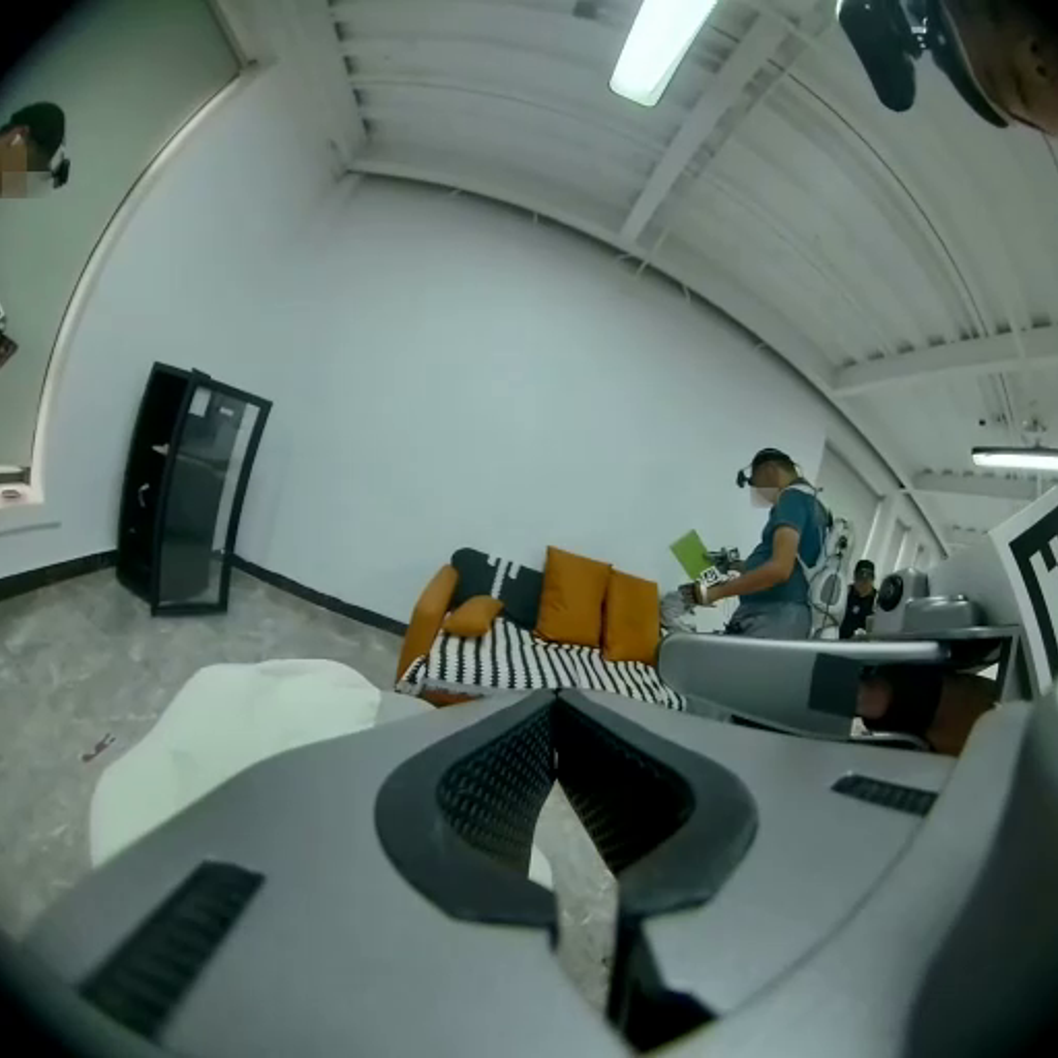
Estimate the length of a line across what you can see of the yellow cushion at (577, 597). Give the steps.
Physical size ≈ 32.0 cm
Opposite edges: (542, 592), (602, 602)
Apparent size = √((602 − 542)² + (602 − 592)²) = 61 px
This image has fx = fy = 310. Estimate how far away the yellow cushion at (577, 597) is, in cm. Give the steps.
Depth = focal length × physical size / apparent size = 310 × 32.0 / 61 = 162.6 cm
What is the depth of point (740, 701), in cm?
8.9
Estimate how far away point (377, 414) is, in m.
1.50
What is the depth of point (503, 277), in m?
1.51
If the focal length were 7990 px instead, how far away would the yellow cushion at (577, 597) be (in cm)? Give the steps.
Depth = focal length × physical size / apparent size = 7990 × 32.0 / 61 = 4191.5 cm
